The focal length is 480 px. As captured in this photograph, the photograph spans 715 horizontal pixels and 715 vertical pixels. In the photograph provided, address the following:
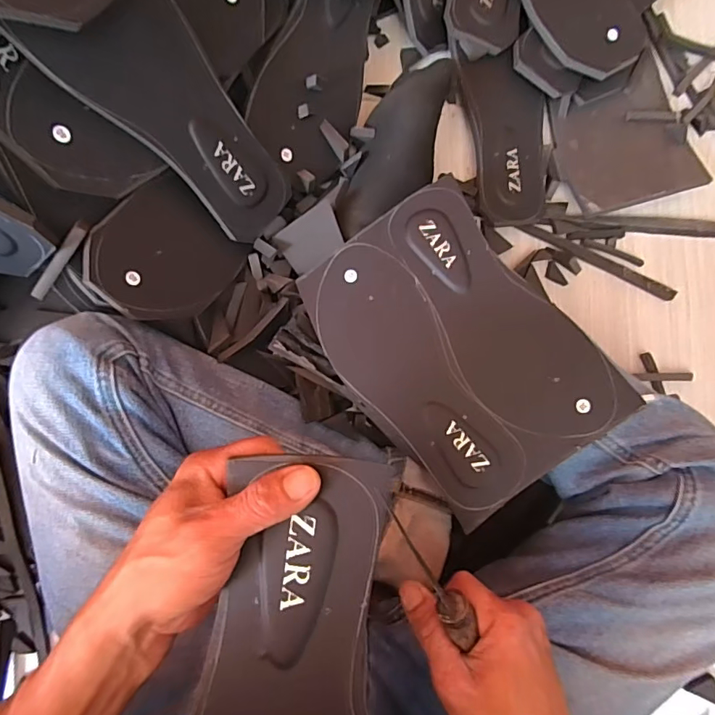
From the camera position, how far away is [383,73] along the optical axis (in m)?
0.512

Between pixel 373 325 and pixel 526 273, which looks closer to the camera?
pixel 373 325

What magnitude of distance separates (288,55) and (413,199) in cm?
17.1

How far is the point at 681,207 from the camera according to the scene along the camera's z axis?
545 millimetres

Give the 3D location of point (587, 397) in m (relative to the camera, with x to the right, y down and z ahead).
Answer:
(0.185, 0.032, 0.384)

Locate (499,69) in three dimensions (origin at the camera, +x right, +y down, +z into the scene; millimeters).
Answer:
(149, -300, 497)

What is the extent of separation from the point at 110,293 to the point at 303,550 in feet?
0.791

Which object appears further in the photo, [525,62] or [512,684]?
[525,62]

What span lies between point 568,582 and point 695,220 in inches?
16.87

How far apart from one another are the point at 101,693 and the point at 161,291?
265 mm

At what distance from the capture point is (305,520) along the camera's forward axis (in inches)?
9.42

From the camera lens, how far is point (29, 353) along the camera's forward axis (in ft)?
1.094

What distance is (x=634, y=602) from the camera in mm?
340

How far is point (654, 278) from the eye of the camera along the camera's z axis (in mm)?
533

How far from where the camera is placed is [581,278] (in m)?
0.521

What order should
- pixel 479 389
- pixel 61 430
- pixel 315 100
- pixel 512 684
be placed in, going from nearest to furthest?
pixel 512 684 < pixel 61 430 < pixel 479 389 < pixel 315 100

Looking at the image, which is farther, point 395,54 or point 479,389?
point 395,54

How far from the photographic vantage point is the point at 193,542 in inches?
8.55

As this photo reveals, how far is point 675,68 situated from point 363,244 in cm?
44.0

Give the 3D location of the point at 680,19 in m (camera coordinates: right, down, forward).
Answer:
(0.377, -0.394, 0.556)

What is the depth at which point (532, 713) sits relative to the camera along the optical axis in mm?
264

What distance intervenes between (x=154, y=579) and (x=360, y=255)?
0.297 meters

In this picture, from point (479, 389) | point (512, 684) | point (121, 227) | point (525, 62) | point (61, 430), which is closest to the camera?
point (512, 684)
